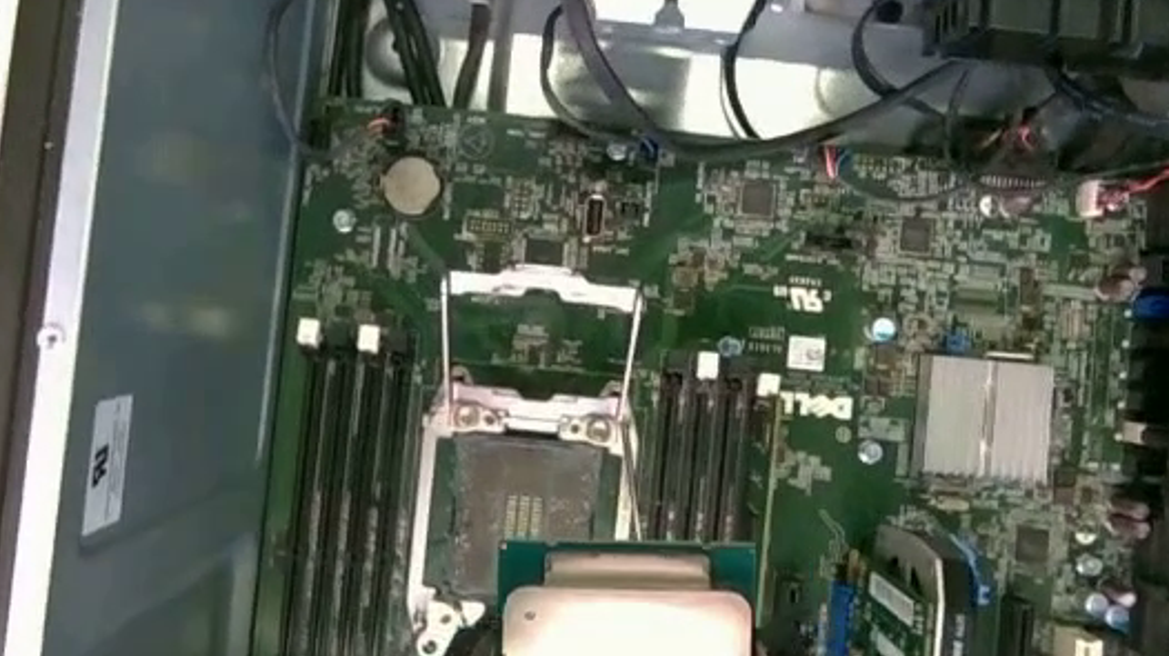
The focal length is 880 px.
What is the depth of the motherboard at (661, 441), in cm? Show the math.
True span ≈ 30.3 cm
Endpoints: (276, 420), (1121, 467)
Span in pixels = √((1121 - 276)² + (467 - 420)²) = 846 px
Distance from the camera = focal length × true span / span in pixels = 880 × 30.3 / 846 = 31.5 cm
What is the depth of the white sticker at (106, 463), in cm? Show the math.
True span ≈ 3.0 cm
Endpoints: (100, 527), (114, 399)
Span in pixels = √((114 - 100)² + (527 - 399)²) = 129 px
Distance from the camera = focal length × true span / span in pixels = 880 × 3.0 / 129 = 20.5 cm
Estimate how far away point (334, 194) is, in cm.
31.5
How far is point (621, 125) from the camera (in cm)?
31.9
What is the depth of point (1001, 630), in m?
0.308
